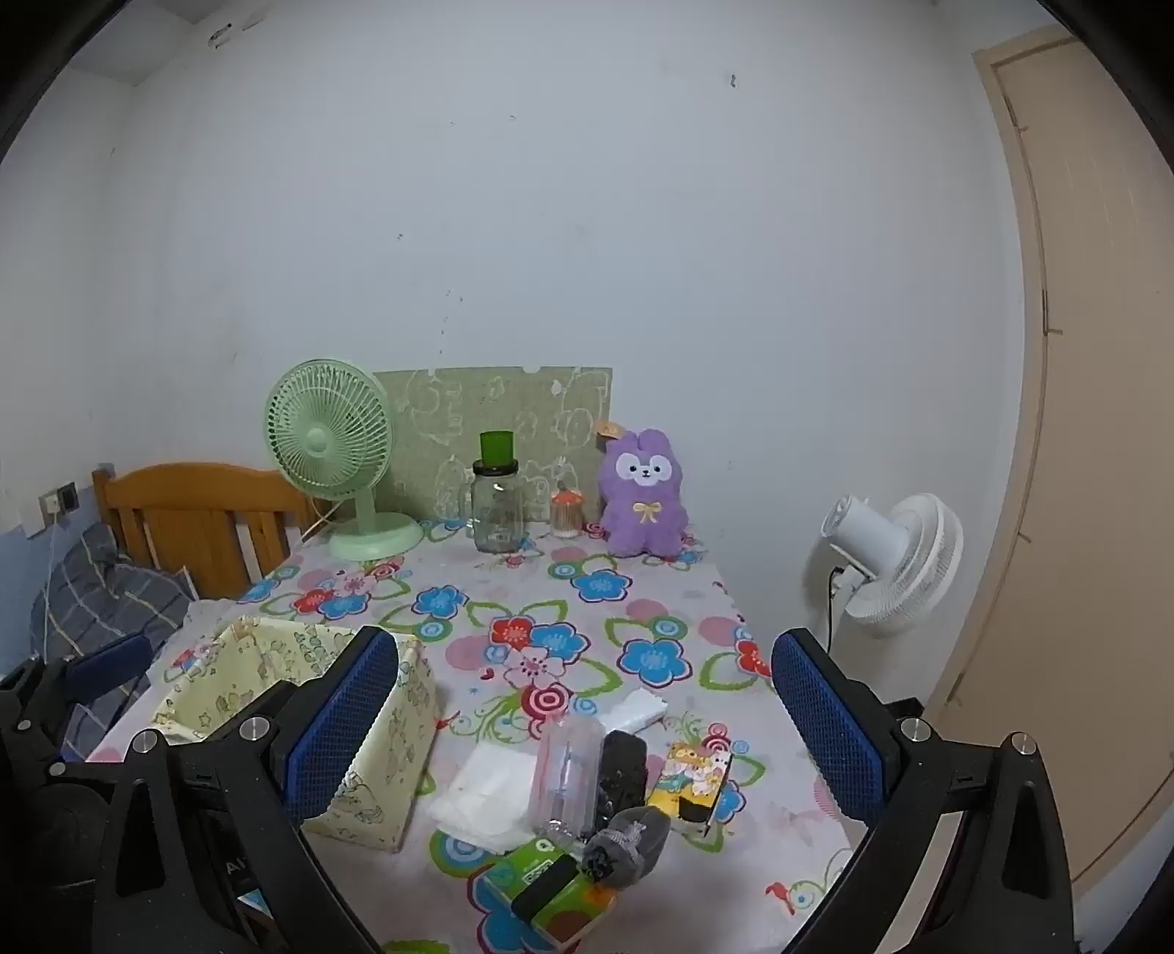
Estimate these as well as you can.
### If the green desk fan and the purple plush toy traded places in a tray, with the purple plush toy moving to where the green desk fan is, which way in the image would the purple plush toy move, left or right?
Left

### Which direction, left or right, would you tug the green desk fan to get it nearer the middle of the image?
Right

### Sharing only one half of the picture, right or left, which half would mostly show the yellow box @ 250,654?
Left

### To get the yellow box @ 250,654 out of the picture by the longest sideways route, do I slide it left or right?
Right

